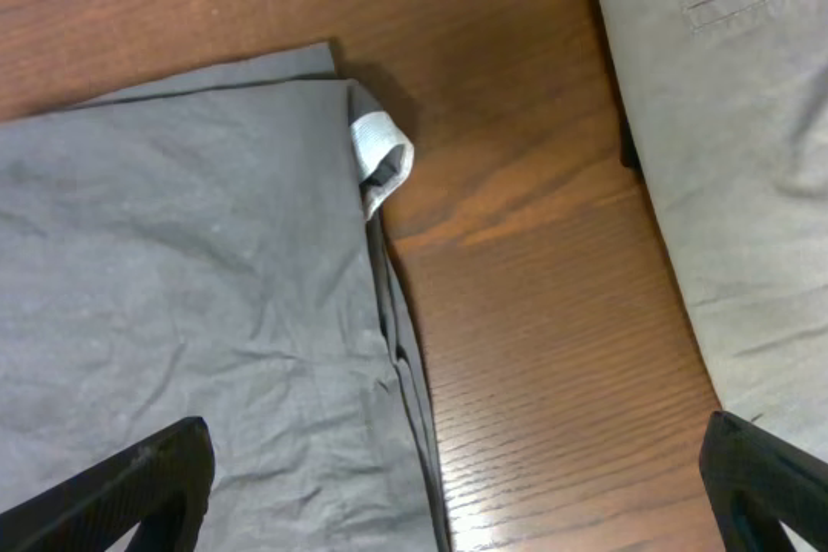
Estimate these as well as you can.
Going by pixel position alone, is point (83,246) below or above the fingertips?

Point (83,246) appears above the fingertips in the image.

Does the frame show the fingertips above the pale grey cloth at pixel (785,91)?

No.

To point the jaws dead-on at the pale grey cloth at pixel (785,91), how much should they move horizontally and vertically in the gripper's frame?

Move the gripper 15.3cm right and 5.4cm up.

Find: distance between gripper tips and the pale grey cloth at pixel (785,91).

The gap is 23.5cm.

